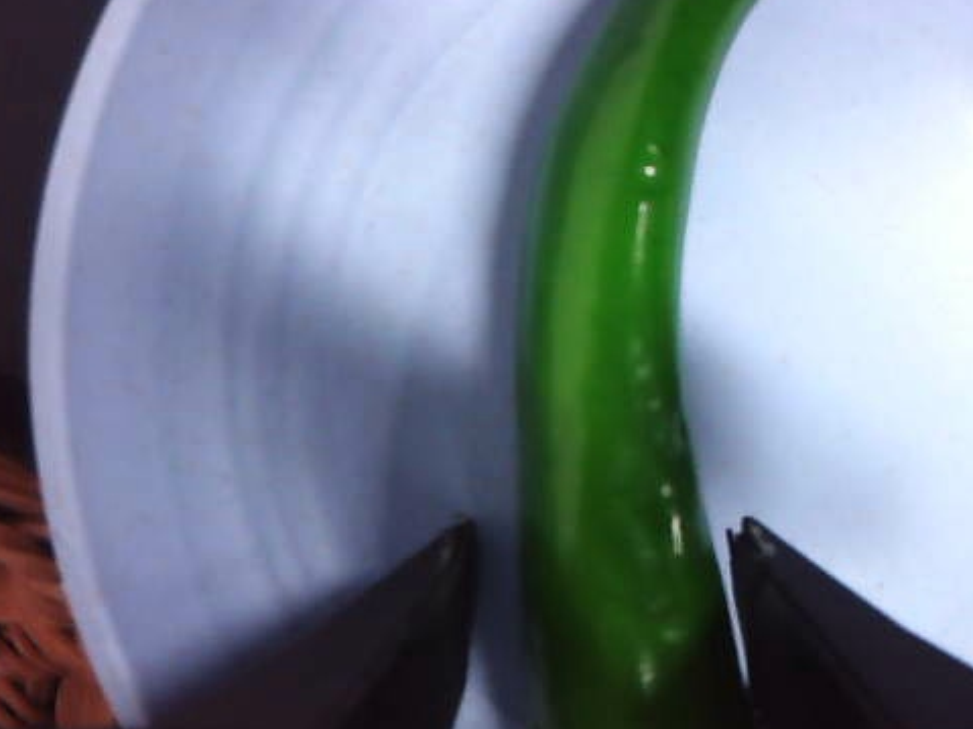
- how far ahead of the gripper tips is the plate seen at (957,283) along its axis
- around 1.8 in
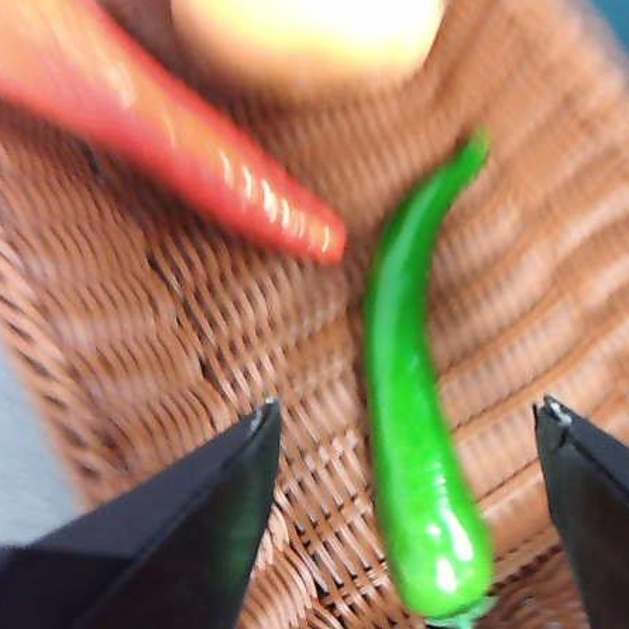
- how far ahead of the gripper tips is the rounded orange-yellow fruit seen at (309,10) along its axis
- around 4.2 in
